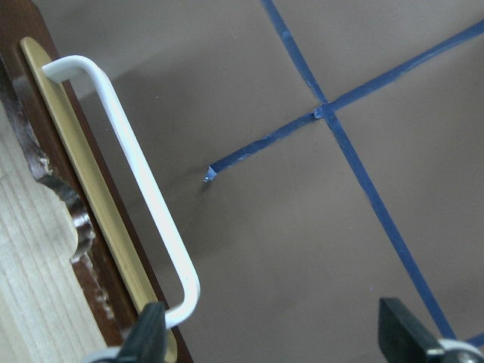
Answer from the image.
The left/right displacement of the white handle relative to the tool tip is 0.114 m to the left.
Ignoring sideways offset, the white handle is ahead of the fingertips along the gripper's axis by 0.053 m.
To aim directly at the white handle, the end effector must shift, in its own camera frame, up.
